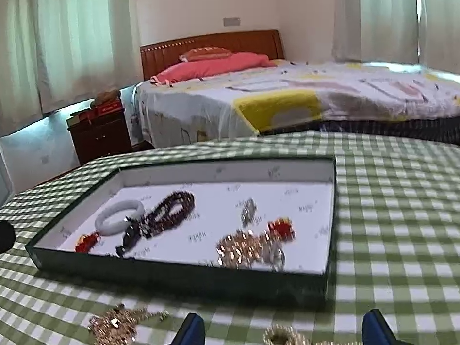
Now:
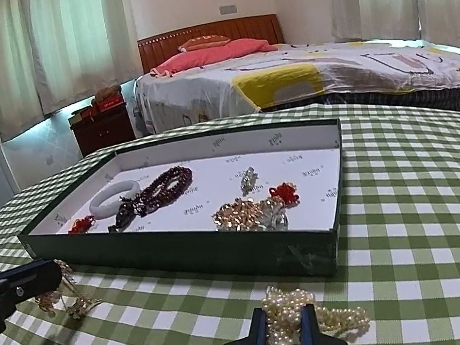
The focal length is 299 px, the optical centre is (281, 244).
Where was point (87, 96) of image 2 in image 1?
[86, 98]
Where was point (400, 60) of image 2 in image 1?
[396, 87]
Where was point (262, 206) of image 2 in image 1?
[261, 240]
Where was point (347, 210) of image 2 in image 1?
[337, 247]
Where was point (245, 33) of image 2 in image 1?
[247, 46]
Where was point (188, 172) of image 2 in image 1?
[191, 197]
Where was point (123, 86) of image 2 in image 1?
[122, 91]
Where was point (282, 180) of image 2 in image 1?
[279, 214]
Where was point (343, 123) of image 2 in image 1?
[338, 156]
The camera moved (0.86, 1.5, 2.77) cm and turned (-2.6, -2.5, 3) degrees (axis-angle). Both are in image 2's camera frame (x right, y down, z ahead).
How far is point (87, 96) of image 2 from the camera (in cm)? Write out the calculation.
Match in image 1: (86, 98)
Lens distortion: too large to triangulate
Estimated depth ≈ 179.6 cm
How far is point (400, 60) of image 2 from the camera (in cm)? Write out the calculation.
Match in image 1: (396, 87)
Lens distortion: too large to triangulate
Estimated depth ≈ 86.7 cm
